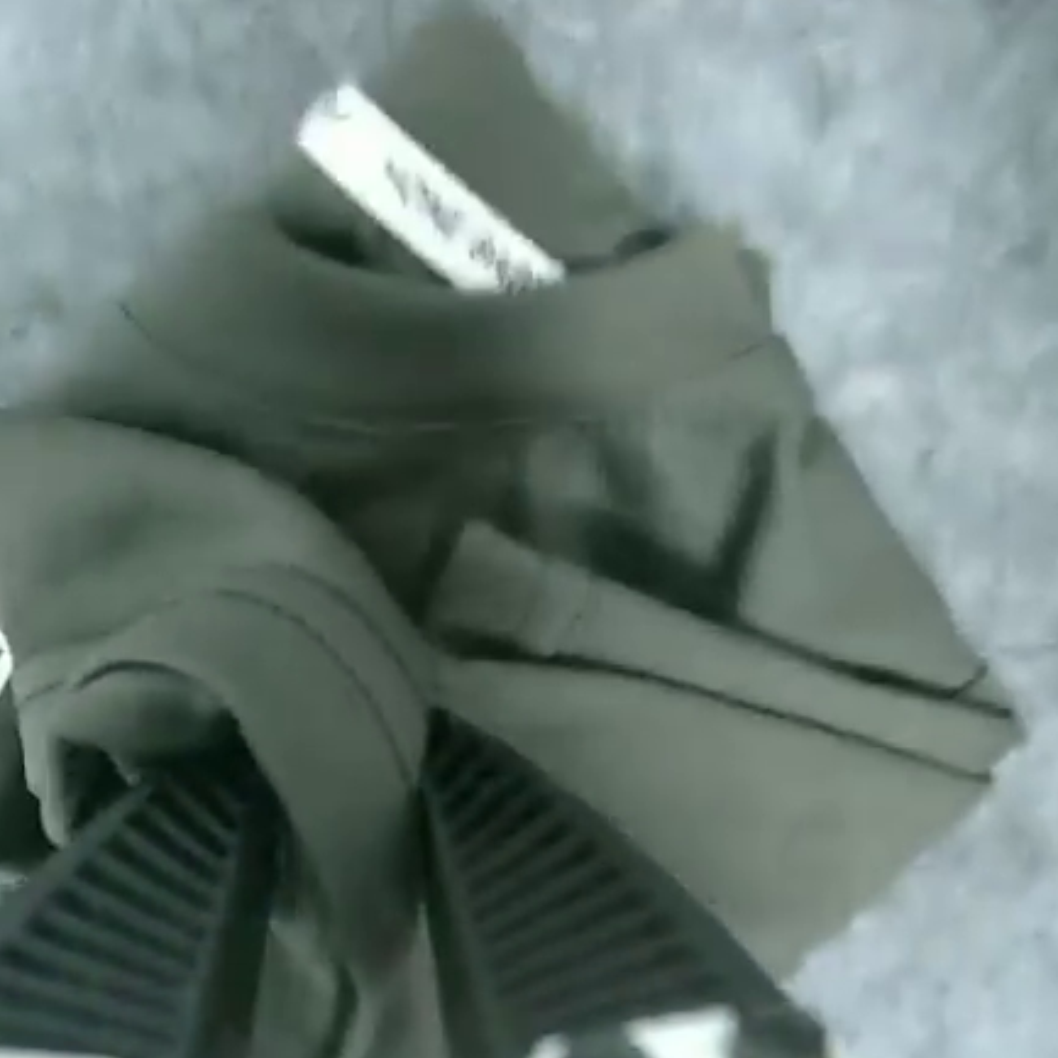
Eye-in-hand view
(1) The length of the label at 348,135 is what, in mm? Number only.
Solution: 35
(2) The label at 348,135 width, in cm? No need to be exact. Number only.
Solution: 1
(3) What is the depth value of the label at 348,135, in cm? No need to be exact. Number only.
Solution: 14
